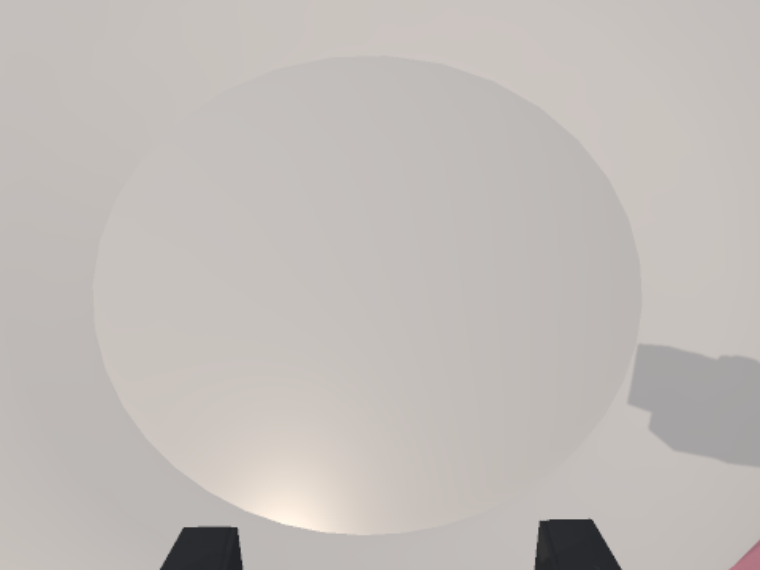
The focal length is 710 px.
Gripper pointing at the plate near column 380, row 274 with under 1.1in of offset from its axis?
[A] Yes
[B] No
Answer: A
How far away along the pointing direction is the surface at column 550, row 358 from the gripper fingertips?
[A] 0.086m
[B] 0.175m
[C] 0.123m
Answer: A
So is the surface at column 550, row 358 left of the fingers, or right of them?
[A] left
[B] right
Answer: B
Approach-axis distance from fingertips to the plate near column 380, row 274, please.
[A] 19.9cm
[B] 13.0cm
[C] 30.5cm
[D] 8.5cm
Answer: D
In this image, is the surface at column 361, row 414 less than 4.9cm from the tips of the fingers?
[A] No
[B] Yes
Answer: A
